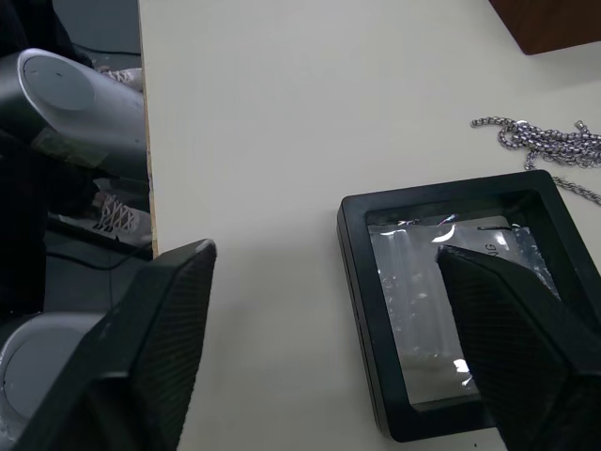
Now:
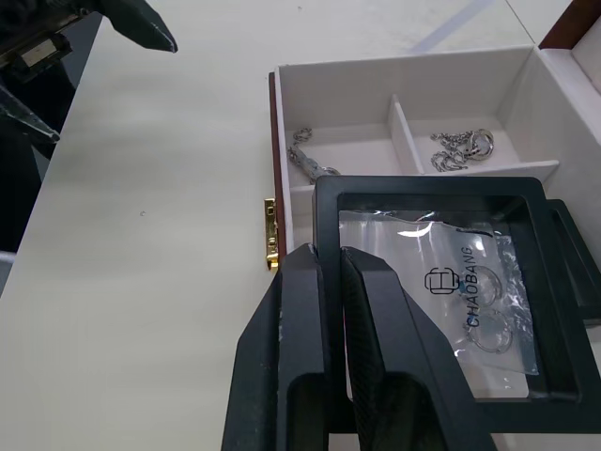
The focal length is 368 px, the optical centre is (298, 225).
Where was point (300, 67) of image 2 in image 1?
out of view
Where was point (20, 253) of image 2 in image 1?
out of view
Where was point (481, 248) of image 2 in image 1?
moved
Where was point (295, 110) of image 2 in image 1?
out of view
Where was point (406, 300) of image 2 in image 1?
on the gripper
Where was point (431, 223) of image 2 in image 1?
moved
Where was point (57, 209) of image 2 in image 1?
out of view
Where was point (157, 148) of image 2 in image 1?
out of view
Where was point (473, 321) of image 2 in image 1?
out of view
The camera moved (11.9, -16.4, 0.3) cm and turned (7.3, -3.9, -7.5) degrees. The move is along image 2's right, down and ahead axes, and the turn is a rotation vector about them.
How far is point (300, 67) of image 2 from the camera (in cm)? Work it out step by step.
In image 1: out of view, so can't triangulate
Depth: about 22.1 cm
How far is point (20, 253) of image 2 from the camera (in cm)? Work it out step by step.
In image 1: out of view, so can't triangulate
Depth: about 22.5 cm
